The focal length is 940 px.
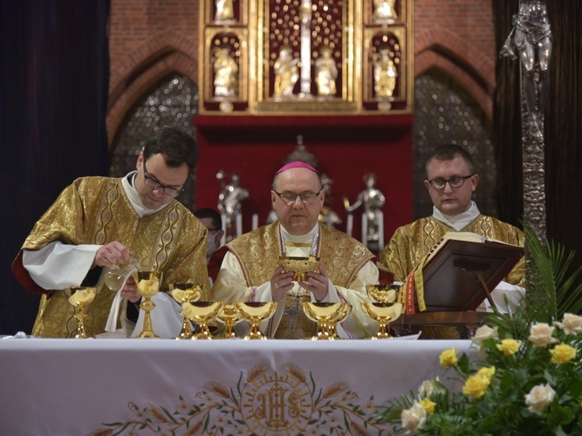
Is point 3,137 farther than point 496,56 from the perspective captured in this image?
No

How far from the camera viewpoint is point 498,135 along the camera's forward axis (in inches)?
367

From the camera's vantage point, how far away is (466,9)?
414 inches

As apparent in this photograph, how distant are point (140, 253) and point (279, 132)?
5518 millimetres

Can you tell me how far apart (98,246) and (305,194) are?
942 mm

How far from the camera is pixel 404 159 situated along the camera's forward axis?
30.4 feet

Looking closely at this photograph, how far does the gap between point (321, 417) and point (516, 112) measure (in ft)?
21.9

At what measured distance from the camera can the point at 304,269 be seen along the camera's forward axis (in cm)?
340

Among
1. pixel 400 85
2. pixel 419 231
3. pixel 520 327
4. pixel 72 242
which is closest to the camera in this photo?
pixel 520 327

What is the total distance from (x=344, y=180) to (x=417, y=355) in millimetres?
6632

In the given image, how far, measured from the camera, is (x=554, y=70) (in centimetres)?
771

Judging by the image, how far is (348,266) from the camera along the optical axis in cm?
417

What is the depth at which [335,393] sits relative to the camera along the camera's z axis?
2847 mm

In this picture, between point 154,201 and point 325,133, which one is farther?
point 325,133

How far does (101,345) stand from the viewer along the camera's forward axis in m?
2.87

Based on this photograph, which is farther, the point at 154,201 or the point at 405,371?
the point at 154,201

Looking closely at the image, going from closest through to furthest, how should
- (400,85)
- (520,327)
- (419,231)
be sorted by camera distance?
(520,327)
(419,231)
(400,85)

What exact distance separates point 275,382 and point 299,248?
1371 mm

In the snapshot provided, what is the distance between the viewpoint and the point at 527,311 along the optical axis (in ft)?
9.41

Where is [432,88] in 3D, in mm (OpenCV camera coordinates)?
(1601, -1468, 10678)

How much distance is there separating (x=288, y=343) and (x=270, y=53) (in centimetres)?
618

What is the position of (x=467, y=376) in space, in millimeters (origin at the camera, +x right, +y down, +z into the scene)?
(485, 436, 2595)

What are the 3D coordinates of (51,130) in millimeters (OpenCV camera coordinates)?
(-1681, -616, 6643)
